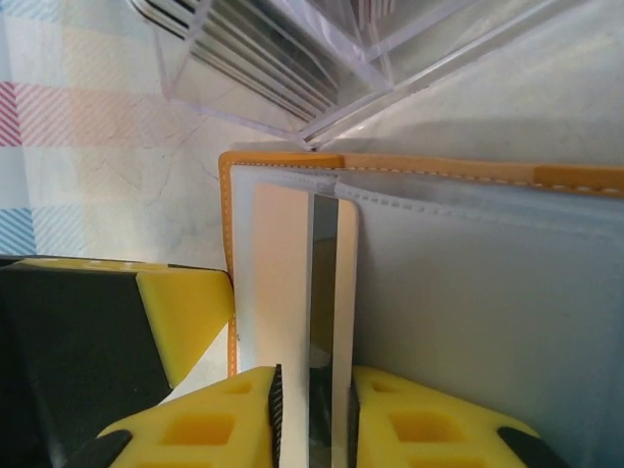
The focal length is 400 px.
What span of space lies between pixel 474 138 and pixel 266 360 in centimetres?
8.0

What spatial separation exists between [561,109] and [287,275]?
6.7 cm

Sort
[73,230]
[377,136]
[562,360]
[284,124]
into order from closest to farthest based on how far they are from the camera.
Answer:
[562,360] < [377,136] < [284,124] < [73,230]

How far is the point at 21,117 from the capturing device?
0.48 metres

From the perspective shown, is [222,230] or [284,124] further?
[222,230]

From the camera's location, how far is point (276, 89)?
0.07 metres

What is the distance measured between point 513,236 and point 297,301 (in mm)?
52

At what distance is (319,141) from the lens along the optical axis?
10.6 centimetres

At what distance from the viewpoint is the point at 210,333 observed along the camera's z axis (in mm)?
128

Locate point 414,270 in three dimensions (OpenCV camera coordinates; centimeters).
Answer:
(1.9, 0.7, 7.5)

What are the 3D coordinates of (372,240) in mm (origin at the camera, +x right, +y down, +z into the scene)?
(12, 1, 81)

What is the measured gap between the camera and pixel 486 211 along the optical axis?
0.214 ft

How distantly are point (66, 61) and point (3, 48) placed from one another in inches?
14.18

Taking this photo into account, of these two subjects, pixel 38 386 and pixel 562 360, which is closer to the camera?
pixel 562 360

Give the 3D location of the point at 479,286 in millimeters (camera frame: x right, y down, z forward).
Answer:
(28, 9, 67)

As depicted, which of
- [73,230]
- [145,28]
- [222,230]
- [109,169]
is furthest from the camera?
[73,230]

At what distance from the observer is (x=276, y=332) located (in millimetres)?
108

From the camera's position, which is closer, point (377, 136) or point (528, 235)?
point (528, 235)

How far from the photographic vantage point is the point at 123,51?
20.3 cm

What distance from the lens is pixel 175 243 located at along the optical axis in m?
0.18

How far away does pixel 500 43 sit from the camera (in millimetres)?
70

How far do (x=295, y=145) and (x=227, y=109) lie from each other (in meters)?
0.04
